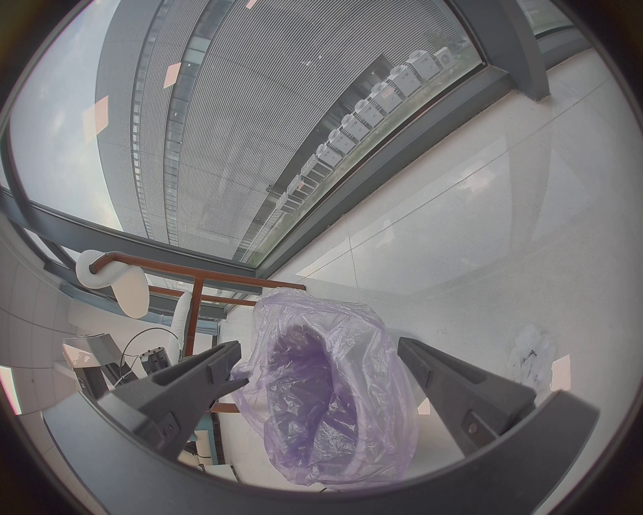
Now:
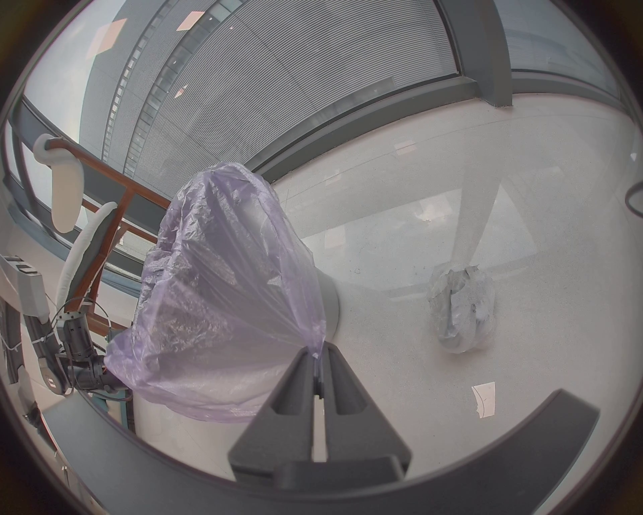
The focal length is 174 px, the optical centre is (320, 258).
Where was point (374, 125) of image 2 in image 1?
[421, 151]
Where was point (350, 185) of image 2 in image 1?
[418, 234]
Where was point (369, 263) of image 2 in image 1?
[454, 323]
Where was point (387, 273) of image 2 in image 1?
[471, 332]
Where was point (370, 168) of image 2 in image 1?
[434, 211]
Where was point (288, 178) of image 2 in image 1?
[344, 222]
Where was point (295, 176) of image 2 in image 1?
[351, 220]
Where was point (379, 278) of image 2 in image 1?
[464, 337]
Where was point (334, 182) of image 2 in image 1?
[399, 229]
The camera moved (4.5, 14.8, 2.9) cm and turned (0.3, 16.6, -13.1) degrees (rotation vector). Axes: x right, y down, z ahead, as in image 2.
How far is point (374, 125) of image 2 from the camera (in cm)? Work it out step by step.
In image 1: (421, 151)
Lens distortion: too large to triangulate
Estimated depth ~ 39.4 cm
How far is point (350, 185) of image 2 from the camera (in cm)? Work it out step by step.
In image 1: (418, 234)
Lens distortion: too large to triangulate
Estimated depth ~ 36.4 cm
